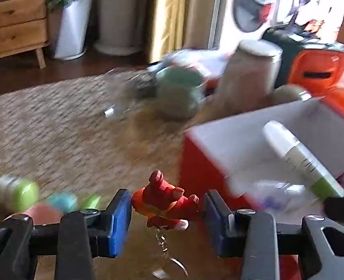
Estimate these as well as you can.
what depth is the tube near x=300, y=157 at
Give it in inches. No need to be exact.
9 in

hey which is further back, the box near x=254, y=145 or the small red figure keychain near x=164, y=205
the box

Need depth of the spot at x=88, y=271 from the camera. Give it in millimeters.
68 mm

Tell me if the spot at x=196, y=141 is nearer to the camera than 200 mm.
nope

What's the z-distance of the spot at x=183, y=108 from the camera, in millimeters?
554 mm

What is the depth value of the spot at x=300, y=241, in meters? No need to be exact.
0.09 m

